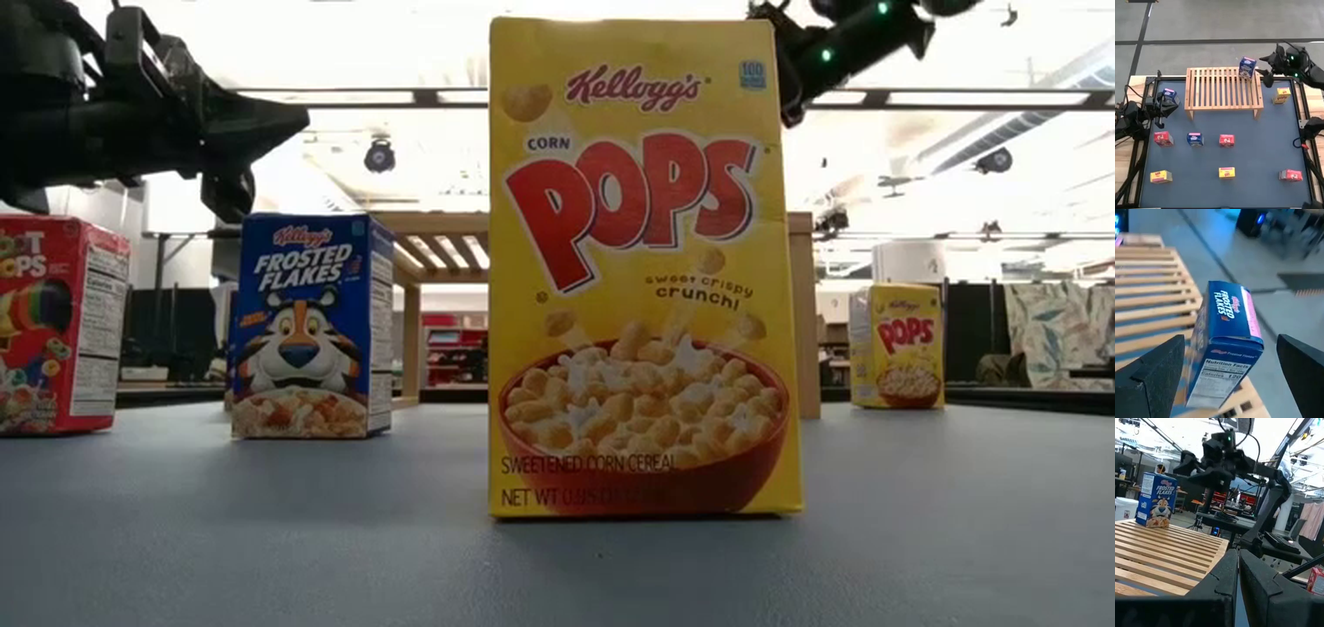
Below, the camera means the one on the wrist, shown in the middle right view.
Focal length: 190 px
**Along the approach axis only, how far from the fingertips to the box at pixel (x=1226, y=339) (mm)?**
21 mm.

